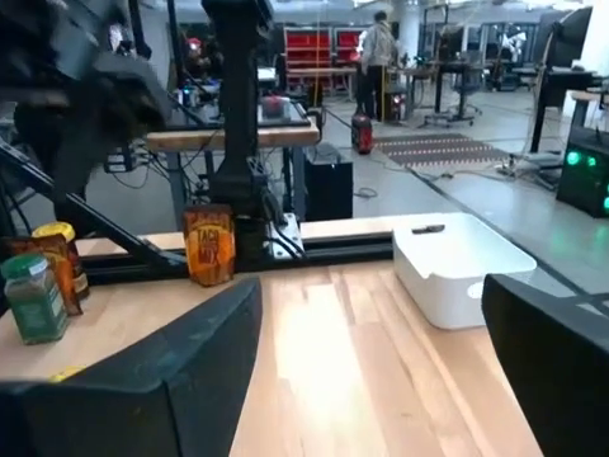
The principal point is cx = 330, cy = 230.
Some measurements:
### What is the position of the lid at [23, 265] in m, measured from the camera along the axes x right, y down, z forward?
(-0.363, 0.047, 0.484)

